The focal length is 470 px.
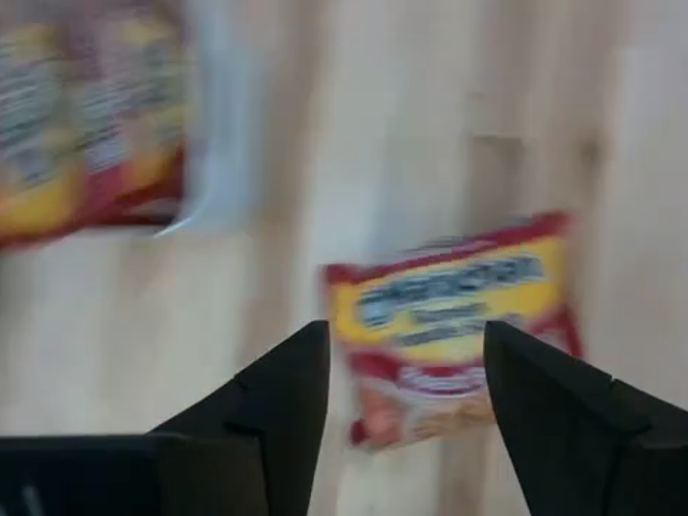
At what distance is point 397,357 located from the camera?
9.37 inches

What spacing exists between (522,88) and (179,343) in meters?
0.267

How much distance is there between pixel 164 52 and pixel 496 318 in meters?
0.206

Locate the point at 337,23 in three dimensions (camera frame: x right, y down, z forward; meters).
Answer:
(-0.004, -0.148, 0.294)

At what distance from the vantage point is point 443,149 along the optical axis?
0.277 metres

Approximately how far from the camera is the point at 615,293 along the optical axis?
0.255 meters

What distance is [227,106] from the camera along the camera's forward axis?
0.300 m

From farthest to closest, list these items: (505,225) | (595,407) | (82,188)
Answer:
(505,225) > (82,188) > (595,407)

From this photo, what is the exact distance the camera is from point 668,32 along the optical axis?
253mm

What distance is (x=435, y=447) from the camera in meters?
0.272

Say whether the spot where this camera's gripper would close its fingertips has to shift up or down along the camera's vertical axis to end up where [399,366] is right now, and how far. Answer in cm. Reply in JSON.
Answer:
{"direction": "down", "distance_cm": 3.6}

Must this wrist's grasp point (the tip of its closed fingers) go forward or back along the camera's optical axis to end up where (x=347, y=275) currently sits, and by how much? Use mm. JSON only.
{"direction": "forward", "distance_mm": 139}

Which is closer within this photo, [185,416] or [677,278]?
[185,416]

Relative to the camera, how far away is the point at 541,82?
0.876ft

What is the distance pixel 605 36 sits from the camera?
26.0 centimetres

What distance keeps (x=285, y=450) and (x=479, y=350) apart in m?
0.176

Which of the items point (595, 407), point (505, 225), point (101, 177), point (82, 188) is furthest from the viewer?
point (505, 225)

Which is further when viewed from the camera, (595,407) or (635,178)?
(635,178)

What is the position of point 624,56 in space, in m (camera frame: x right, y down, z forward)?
(0.161, -0.116, 0.258)

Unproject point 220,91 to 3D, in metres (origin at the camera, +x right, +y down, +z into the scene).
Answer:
(-0.080, -0.108, 0.303)

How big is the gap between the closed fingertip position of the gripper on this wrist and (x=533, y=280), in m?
0.136

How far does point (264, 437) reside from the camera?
60 millimetres

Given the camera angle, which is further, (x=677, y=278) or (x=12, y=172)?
(x=677, y=278)

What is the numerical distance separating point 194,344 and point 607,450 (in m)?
0.281

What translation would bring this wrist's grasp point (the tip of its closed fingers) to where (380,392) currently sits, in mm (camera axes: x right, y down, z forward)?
(4, 50, 134)

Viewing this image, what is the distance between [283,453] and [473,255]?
0.580 feet

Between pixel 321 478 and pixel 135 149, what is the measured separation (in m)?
0.215
